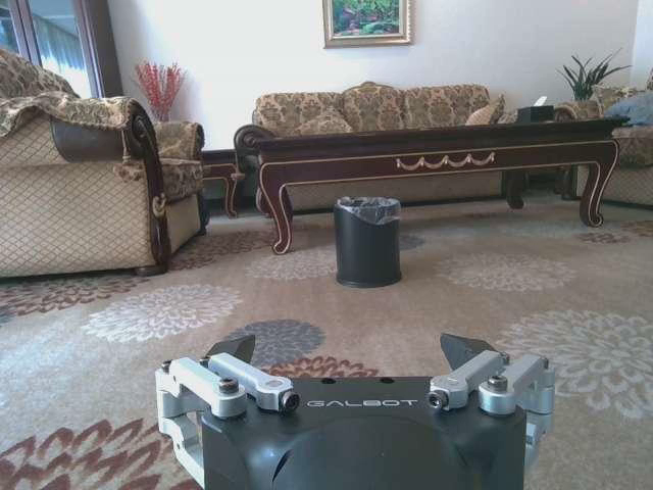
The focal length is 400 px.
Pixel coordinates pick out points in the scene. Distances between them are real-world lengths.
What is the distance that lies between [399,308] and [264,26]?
128.99 inches

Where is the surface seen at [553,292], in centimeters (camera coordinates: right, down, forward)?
(64.9, 11.9, 115.7)

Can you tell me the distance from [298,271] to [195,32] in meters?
2.924

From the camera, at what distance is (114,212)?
1.523 metres

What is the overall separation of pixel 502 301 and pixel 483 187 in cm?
214.3

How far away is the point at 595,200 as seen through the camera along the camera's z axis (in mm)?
1914

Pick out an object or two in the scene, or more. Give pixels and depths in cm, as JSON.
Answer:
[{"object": "bin", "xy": [367, 241], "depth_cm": 126.7}, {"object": "table", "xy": [439, 153], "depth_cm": 180.0}]

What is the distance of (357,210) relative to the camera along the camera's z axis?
125.0 centimetres

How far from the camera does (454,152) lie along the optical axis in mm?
1805

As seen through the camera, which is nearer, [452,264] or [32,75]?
[452,264]

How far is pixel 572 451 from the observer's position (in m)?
0.560

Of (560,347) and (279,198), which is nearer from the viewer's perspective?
(560,347)

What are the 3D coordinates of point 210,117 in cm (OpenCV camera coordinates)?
(-106.7, -120.5, 362.6)

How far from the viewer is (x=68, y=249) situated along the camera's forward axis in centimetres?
152.0

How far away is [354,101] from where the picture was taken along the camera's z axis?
3448 mm

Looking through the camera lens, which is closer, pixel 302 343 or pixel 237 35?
pixel 302 343

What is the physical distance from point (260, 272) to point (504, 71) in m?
3.415

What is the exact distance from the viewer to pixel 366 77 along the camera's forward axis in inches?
144.65
